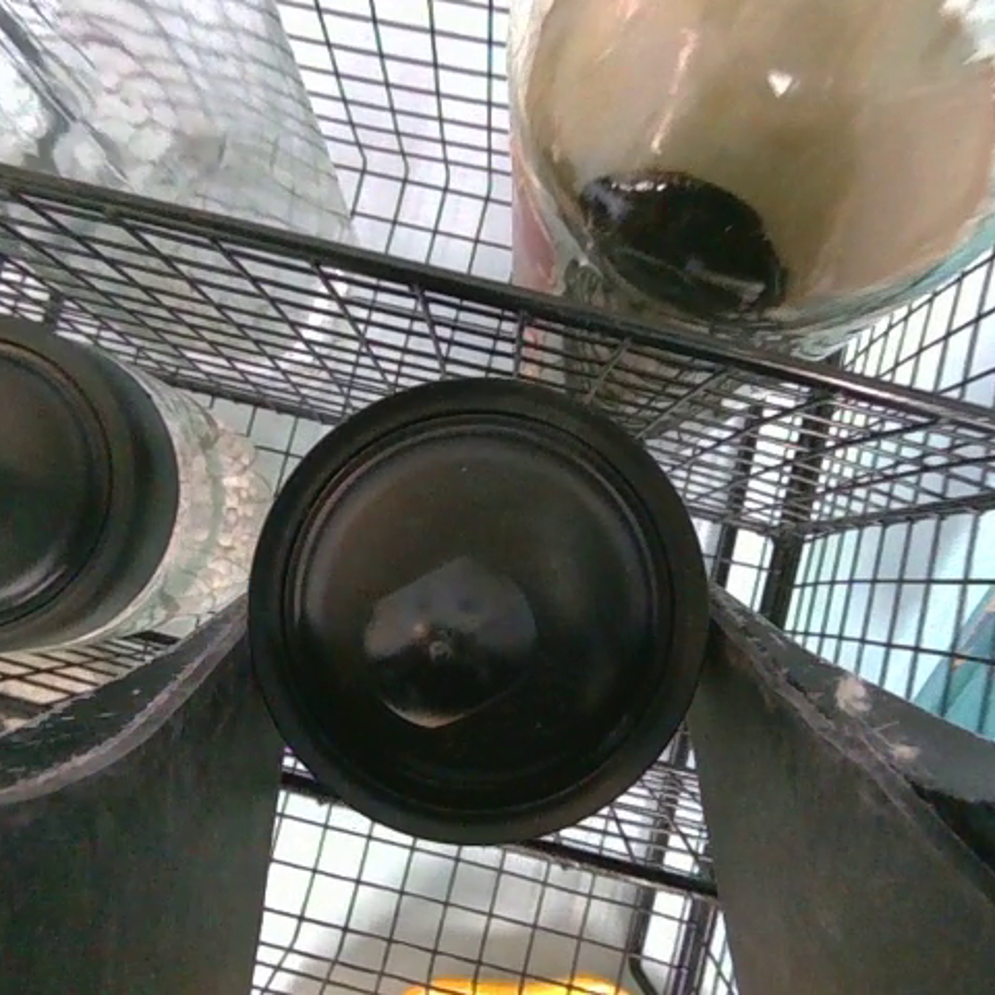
What does the round black cap at pixel x=475, y=595 measure across (cm)? Just the number.
Answer:
5.9
If I'm looking through this camera, how far away is the round black cap at pixel x=475, y=595 (cm)? Just the number.
Answer:
11.3
